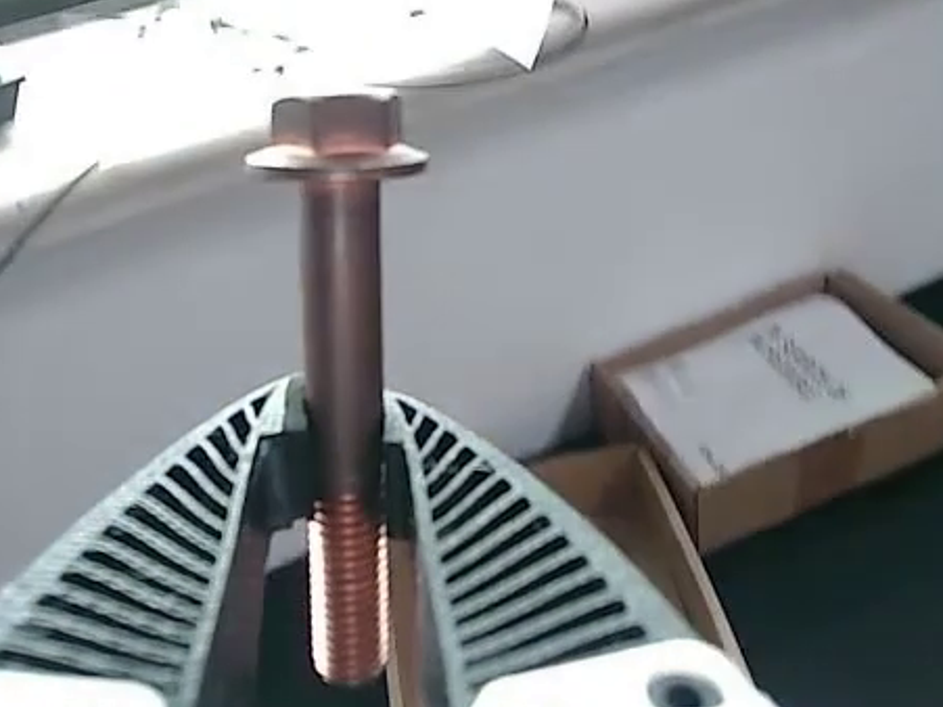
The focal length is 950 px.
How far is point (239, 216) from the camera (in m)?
0.425
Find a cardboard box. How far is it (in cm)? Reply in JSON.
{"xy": [753, 498], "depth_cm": 51.0}
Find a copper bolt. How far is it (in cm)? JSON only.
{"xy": [335, 143], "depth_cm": 11.5}
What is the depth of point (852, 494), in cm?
53.4
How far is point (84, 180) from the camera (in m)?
0.363
